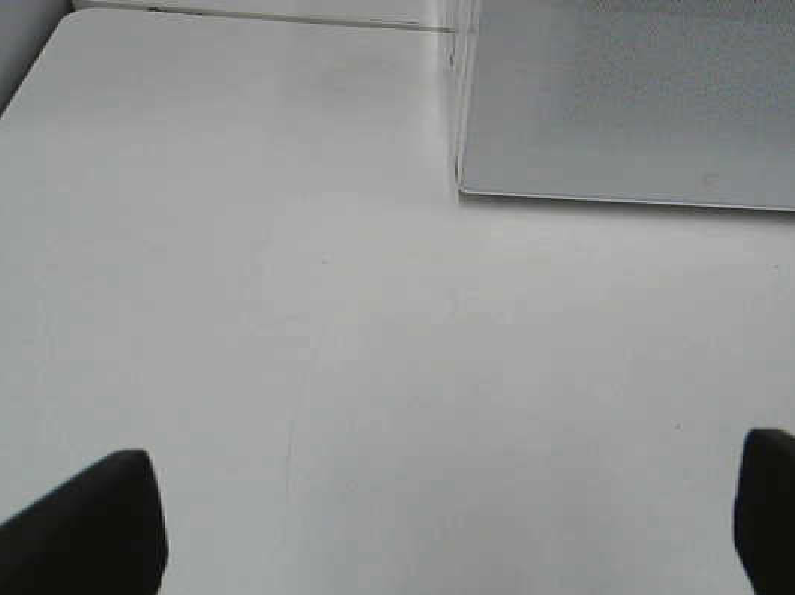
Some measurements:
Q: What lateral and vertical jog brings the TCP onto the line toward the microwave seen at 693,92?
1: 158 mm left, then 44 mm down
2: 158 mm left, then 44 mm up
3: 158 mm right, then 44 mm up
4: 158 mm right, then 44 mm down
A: 3
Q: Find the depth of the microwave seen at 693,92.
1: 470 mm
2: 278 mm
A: 1
